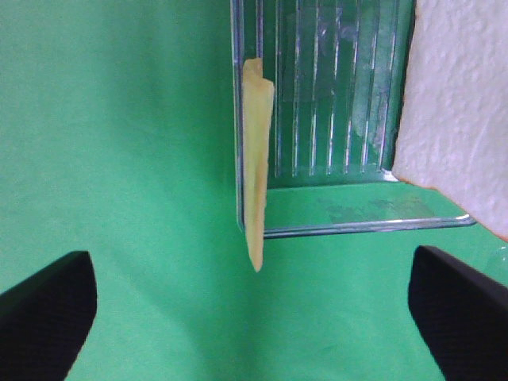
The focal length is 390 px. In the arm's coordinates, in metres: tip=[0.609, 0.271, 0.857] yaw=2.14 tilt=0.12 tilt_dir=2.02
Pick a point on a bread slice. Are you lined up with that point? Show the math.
Bread slice: at (258, 89)
Going straight down, the gripper lands at: (225, 148)
Error right in the image ≈ 0.007 m
Error up in the image ≈ 0.049 m
Image right, in the arm's axes = (cos(yaw), sin(yaw)) = (cos(2.14), sin(2.14)) = (-0.539, 0.842)
Image up, in the arm's axes = (-sin(yaw), cos(yaw)) = (-0.842, -0.539)
Move = error right × image right + error up × image up = 0.007 × (-0.539, 0.842) + 0.049 × (-0.842, -0.539) = (-0.045, -0.021) m
Goal = tip + move = (0.609, 0.271) + (-0.045, -0.021) = (0.564, 0.250) m
Distance to move = √((-0.045)² + (-0.021)²) = 0.050 m
Lined up (within 0.02 m)? 0.050 ≥ 0.02, so no
